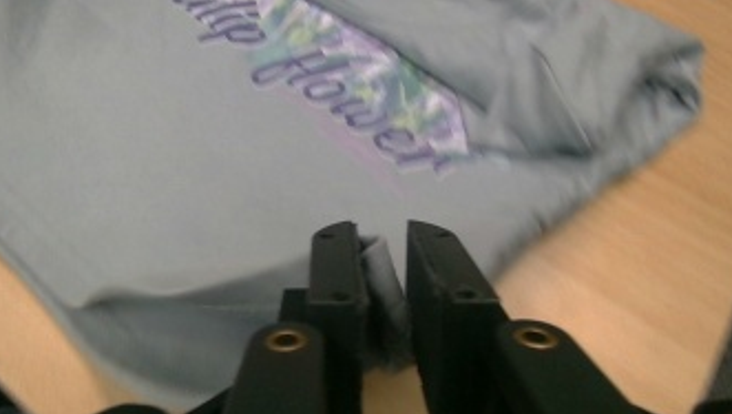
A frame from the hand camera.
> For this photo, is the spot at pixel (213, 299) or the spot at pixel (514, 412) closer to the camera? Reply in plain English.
Of the spot at pixel (213, 299) and the spot at pixel (514, 412), the lower depth value goes to the spot at pixel (514, 412).
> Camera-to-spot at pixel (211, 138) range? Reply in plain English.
The camera sees the spot at pixel (211, 138) at a depth of 221 millimetres.
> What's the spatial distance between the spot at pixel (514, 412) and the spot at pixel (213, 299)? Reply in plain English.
The straight-line distance between the spot at pixel (514, 412) and the spot at pixel (213, 299) is 142 millimetres.
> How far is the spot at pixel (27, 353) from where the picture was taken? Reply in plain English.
Looking through the camera, the spot at pixel (27, 353) is about 167 millimetres away.
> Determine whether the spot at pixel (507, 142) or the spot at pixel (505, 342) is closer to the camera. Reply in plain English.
The nearer to the camera, of the spot at pixel (507, 142) and the spot at pixel (505, 342), is the spot at pixel (505, 342).
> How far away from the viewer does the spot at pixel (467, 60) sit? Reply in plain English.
In camera coordinates, the spot at pixel (467, 60) has a depth of 243 millimetres.
